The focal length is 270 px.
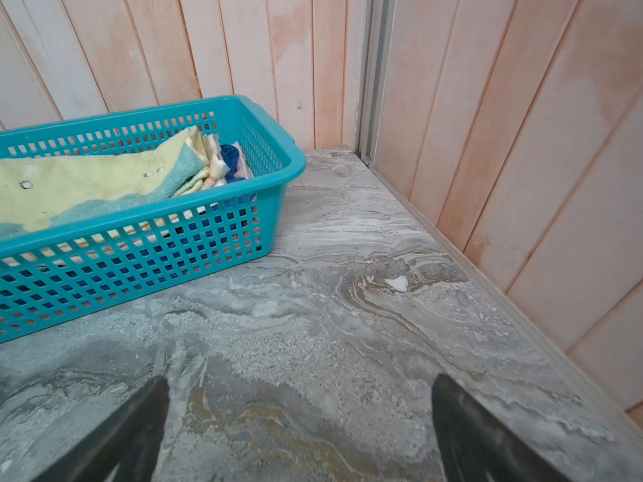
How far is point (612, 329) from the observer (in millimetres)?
235

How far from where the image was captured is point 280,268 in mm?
284

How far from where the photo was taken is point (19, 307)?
0.195 metres

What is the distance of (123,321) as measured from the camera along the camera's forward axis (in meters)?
0.234

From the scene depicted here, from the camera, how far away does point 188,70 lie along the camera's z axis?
38.7 cm

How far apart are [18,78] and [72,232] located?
1.186ft

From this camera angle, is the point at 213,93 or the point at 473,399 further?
the point at 213,93

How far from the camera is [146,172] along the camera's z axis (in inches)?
11.72

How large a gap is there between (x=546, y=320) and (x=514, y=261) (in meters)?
0.060

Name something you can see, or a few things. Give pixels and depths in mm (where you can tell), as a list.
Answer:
- blue towel (230, 157)
- teal basket (99, 258): 195 mm

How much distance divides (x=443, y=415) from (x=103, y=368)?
0.246m

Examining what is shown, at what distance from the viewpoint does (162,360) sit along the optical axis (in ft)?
0.689

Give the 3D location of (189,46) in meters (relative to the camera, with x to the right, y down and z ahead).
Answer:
(-0.193, -0.265, 0.372)

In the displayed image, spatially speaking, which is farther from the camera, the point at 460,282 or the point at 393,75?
the point at 393,75

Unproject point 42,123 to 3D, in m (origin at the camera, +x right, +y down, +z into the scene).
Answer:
(-0.412, -0.163, 0.360)

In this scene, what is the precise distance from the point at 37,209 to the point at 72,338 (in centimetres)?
12.6

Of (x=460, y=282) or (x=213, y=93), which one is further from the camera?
(x=213, y=93)

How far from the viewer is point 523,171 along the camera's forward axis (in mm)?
282
